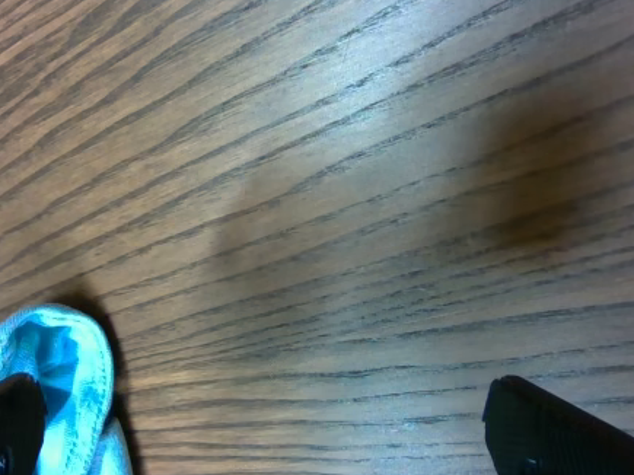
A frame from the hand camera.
Q: So which is further, the spot at (247, 356) or the spot at (155, 31)? Reply in plain English.
A: As for the spot at (247, 356) and the spot at (155, 31), the farther away is the spot at (247, 356).
Q: So which is further, the spot at (293, 375) or the spot at (621, 72)? Reply in plain English.
A: As for the spot at (293, 375) and the spot at (621, 72), the farther away is the spot at (293, 375).
Q: What's the z-distance of the spot at (130, 136) from the camera (centimeters)? Reply in plain English.
A: The photo places the spot at (130, 136) at a depth of 14.4 centimetres.
Q: What is the distance between the camera and the spot at (182, 40) (centimeters)? Reply in plain English.
A: The distance between the camera and the spot at (182, 40) comes out to 13.1 centimetres.
